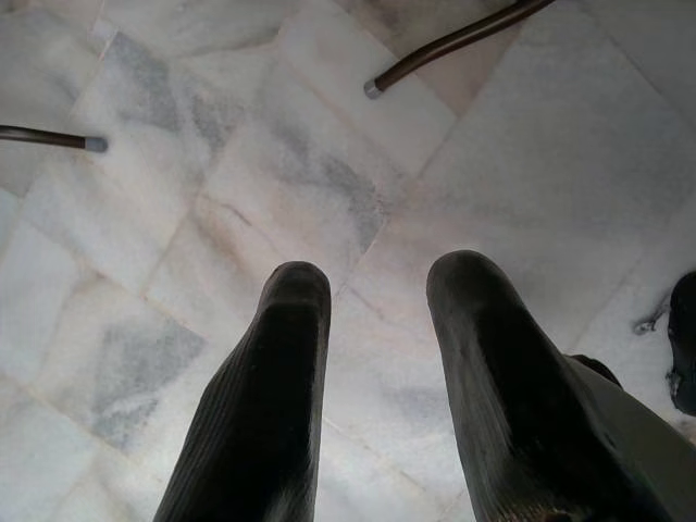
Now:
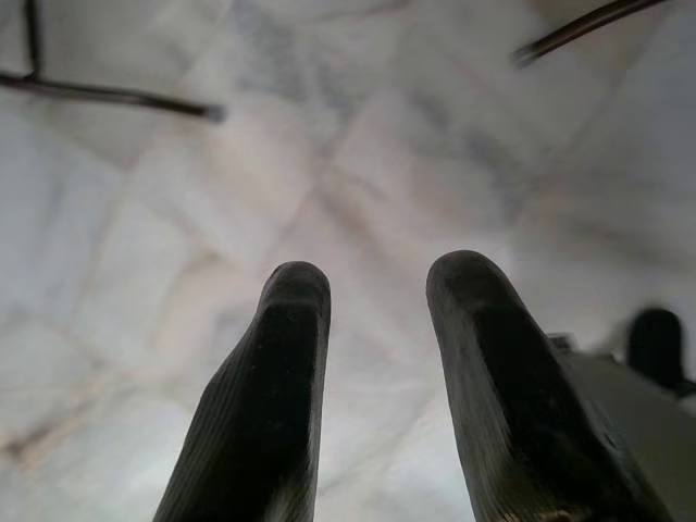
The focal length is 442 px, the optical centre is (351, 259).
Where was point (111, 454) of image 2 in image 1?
[10, 465]
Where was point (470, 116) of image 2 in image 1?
[328, 145]
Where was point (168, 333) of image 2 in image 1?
[60, 350]
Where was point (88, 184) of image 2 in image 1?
out of view
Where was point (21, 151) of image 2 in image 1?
out of view
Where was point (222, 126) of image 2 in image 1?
[105, 156]
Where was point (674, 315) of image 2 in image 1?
hidden
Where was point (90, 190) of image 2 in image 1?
out of view
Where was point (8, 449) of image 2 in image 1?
out of view
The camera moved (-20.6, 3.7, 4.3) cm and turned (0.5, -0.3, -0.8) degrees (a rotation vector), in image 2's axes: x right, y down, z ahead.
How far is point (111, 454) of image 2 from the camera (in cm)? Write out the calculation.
Match in image 1: (10, 465)
Lens distortion: small
With the camera's turn undone = (10, 465) rotated by (-0.5, 0.3, 0.8) degrees = (9, 464)
Parallax in x = 9 - 111 = -102 px
Pixels from centre = 9 - 351 = -342 px
Depth = (focal length * move right - pixels from centre * move ahead) / parallax = (442 * (-20.6) - (-342) * 4.3) / (-102) = (-9105.2 - (-1470.6)) / (-102) = -7634.6 / (-102) = 74.8 cm
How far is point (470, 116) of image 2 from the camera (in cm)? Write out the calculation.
Match in image 1: (328, 145)
Lens distortion: small
With the camera's turn undone = (328, 145) rotated by (-0.5, 0.3, 0.8) degrees = (332, 149)
Parallax in x = 332 - 470 = -138 px
Pixels from centre = 332 - 351 = -19 px
Depth = (focal length * move right - pixels from centre * move ahead) / parallax = (442 * (-20.6) - (-19) * 4.3) / (-138) = (-9105.2 - (-81.7)) / (-138) = -9023.5 / (-138) = 65.4 cm
